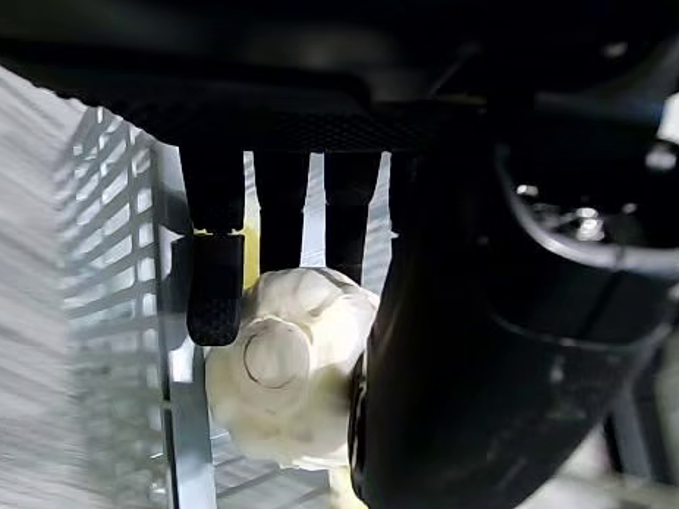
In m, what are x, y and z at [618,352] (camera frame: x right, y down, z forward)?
(0.035, 0.012, 0.057)

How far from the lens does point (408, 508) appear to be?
0.297ft

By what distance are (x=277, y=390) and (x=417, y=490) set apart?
4.6 centimetres

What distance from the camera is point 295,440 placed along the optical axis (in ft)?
0.383

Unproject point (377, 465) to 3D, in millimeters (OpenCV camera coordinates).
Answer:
(8, 44, 92)

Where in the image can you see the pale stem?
(277, 376)

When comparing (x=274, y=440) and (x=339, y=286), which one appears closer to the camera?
(x=274, y=440)

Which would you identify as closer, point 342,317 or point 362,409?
point 362,409

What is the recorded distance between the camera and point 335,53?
0.162ft

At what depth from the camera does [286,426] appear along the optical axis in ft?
0.382

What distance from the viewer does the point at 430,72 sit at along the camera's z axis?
0.174 feet

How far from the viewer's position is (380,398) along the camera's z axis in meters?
0.087

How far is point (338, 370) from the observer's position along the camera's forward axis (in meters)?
0.118

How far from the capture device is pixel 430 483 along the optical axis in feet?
0.281

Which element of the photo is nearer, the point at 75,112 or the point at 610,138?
the point at 610,138

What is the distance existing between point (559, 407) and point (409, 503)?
0.041 meters
